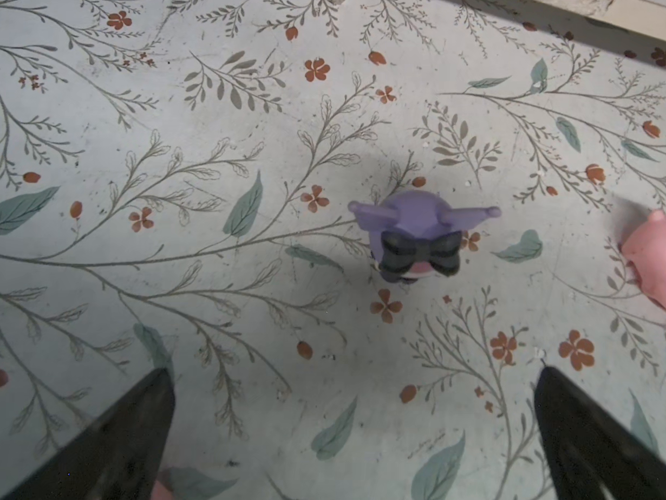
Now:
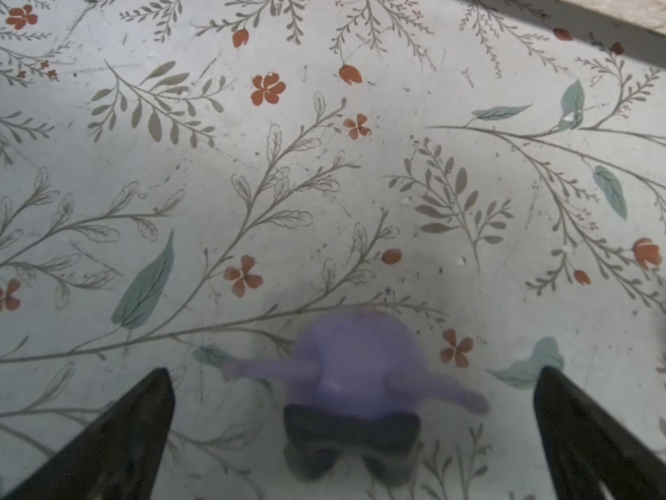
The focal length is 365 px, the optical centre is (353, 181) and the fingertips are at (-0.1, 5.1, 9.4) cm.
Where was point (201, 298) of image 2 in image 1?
[286, 214]
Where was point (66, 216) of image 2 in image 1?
[178, 163]
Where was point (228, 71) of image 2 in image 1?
[285, 57]
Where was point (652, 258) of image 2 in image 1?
[598, 176]
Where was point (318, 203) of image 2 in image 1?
[362, 148]
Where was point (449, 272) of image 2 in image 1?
[460, 191]
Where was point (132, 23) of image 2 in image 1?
[206, 23]
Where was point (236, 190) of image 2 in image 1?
[302, 141]
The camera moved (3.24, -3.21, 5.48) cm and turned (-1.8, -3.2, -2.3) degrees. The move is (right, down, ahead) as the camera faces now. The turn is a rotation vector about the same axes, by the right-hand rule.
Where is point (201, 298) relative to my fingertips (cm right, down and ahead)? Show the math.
Match in image 1: (286, 214)
Lens distortion: small
Corrected for the turn = (286, 214) rotated by (1.8, 3.2, 2.3) degrees = (306, 200)
Shift in x = 306 - 201 = 105 px
Pixels from centre = 306 - 353 = -47 px
Depth = (focal length * move right - pixels from centre * move ahead) / shift = (365 * 3.24 - (-47) * 5.48) / 105 = (1182.6 - (-257.56)) / 105 = 1440.16 / 105 = 13.7 cm
Right of the camera ~ -5.7 cm
Down from the camera ~ 4.1 cm
From the fingertips = (right, down, depth) - fingertips = (-5.7, 4.1, 13.7) - (-0.1, 5.1, 9.4) = (-5.6, -1.0, 4.3) cm
Would closing now pinch that exact spot? no
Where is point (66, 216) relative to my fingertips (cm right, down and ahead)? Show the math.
Match in image 1: (178, 163)
Lens distortion: small
Corrected for the turn = (178, 163) rotated by (1.8, 3.2, 2.3) degrees = (203, 146)
Shift in x = 203 - 66 = 137 px
Pixels from centre = 203 - 353 = -150 px
Depth = (focal length * move right - pixels from centre * move ahead) / shift = (365 * 3.24 - (-150) * 5.48) / 137 = (1182.6 - (-822)) / 137 = 2004.6 / 137 = 14.6 cm
Right of the camera = (x - centre x) * depth / focal length = (66 - 353) * 14.6 / 365 = -11.5 cm
Down from the camera = (y - centre y) * depth / focal length = (216 - 181) * 14.6 / 365 = 1.4 cm
From the fingertips = (right, down, depth) - fingertips = (-11.5, 1.4, 14.6) - (-0.1, 5.1, 9.4) = (-11.4, -3.7, 5.2) cm
Would closing now pinch that exact spot? no
